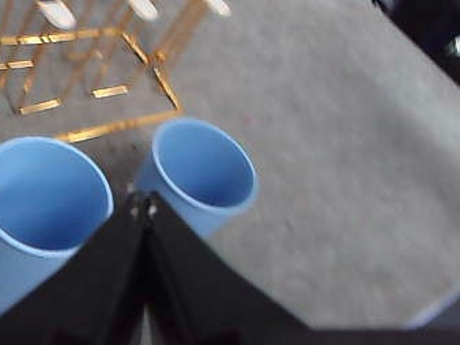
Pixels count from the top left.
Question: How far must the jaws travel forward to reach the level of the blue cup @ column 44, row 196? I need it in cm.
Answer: 25.0 centimetres

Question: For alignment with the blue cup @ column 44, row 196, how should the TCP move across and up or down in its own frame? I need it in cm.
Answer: left by 6.7 centimetres, down by 14.3 centimetres

